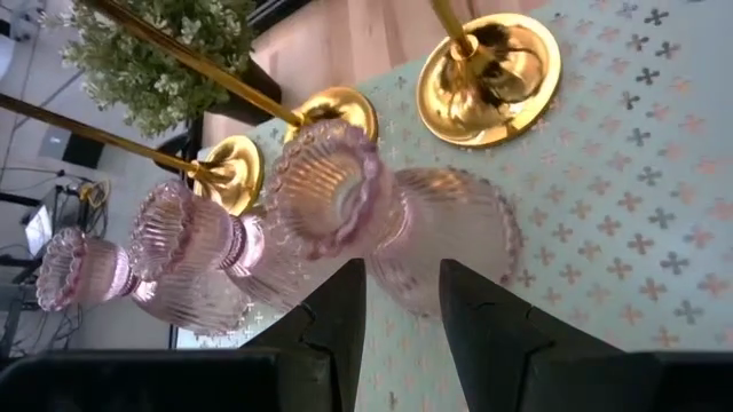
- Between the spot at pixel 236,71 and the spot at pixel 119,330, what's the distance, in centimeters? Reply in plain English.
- The estimated distance from the spot at pixel 119,330 to the spot at pixel 236,71 is 256.7 cm.
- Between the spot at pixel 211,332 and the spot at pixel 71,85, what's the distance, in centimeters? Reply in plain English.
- The estimated distance from the spot at pixel 71,85 to the spot at pixel 211,332 is 416.4 cm.
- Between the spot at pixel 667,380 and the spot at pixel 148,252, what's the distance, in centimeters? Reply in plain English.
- The estimated distance from the spot at pixel 148,252 to the spot at pixel 667,380 is 14.7 cm.
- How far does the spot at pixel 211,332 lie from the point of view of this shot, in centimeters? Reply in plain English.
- Relative to the camera, the spot at pixel 211,332 sits at a depth of 21.6 cm.
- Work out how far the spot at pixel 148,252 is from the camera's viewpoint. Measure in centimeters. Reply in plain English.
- The spot at pixel 148,252 sits 13.4 cm from the camera.
